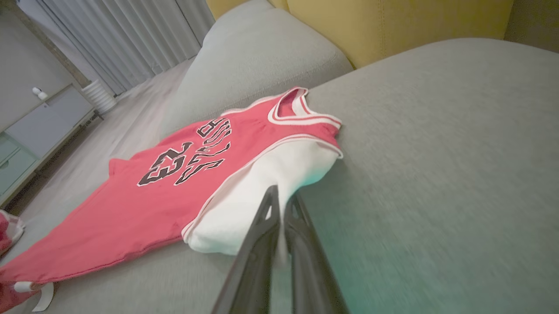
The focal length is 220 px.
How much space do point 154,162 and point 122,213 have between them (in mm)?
96

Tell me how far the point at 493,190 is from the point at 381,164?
77 millimetres

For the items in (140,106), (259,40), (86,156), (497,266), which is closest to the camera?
(497,266)

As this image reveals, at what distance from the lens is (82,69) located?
9.289 feet

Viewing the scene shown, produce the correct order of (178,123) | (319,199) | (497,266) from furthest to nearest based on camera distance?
(178,123) > (319,199) > (497,266)

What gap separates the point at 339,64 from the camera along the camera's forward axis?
0.523 meters

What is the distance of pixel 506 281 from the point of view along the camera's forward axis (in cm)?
11.4

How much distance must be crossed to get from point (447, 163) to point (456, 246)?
0.230 feet

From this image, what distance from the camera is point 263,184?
5.38 inches

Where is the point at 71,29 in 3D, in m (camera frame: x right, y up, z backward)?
(-2.886, 2.015, -2.807)

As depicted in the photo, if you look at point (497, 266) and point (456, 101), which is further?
point (456, 101)

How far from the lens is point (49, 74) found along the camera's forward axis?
2.498 m

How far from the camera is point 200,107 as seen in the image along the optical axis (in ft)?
1.871

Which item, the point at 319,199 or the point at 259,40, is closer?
the point at 319,199

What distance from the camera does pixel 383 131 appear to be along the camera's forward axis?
21.6 centimetres

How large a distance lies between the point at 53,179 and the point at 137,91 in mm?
1778

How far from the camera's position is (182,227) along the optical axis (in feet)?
0.683

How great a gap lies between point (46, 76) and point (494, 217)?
3950 mm

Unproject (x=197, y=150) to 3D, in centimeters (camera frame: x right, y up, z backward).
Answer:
(-11.8, 3.5, -30.7)

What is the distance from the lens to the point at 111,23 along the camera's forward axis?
2.861 metres

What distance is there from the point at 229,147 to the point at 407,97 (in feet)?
0.717

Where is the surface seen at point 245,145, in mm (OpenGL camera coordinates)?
(-42, 36, -262)

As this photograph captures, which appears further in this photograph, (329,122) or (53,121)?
(53,121)
